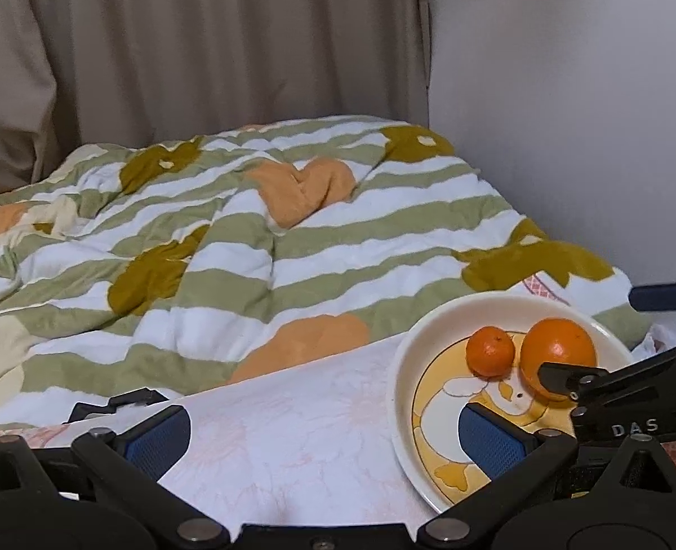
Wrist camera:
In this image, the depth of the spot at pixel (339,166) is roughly 33.4 inches.
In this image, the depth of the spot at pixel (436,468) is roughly 9.1 inches.
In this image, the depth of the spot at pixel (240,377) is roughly 19.8 inches.
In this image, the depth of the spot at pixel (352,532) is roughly 2.3 inches.
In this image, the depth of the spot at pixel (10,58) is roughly 29.1 inches.
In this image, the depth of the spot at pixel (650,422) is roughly 5.3 inches.
